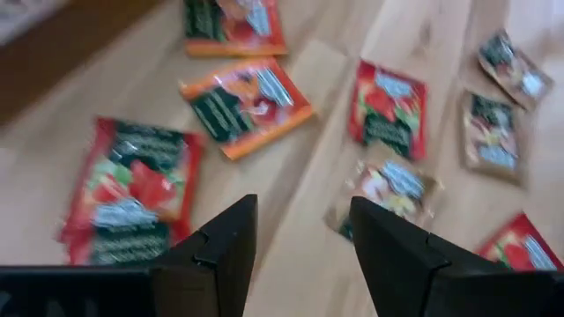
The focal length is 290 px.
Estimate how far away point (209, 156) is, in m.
0.190
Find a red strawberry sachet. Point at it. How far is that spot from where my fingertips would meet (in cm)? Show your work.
Where the fingertips would meet: at (310, 211), depth ≈ 11.0 cm
Red strawberry sachet: at (128, 218), depth ≈ 16.2 cm
Forward = object depth − fingertip depth = 16.2 − 11.0 = 5.2 cm
Right of the fingertips ≈ -9.9 cm
Down from the fingertips ≈ 1.4 cm
Total distance = √(forward² + right² + down²) = √(5.2² + (-9.9)² + 1.4²) = 11.3 cm
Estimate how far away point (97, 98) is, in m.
0.186
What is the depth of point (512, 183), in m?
0.239
